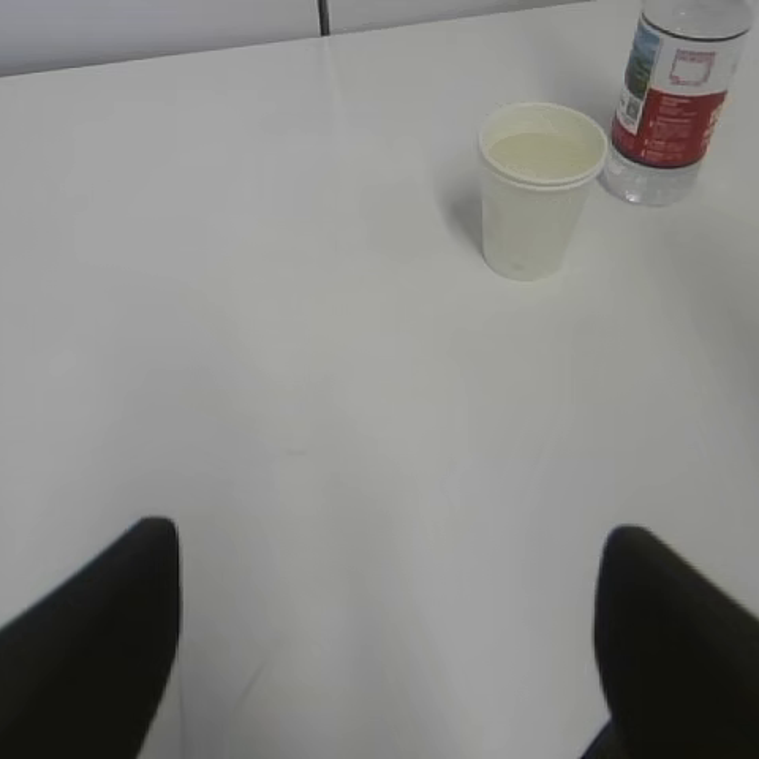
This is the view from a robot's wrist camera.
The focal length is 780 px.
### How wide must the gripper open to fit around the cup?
Approx. 6.1 cm

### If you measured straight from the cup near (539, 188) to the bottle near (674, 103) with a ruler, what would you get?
Approx. 12.6 cm

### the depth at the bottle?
Approx. 47.4 cm

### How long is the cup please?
Approx. 10.0 cm

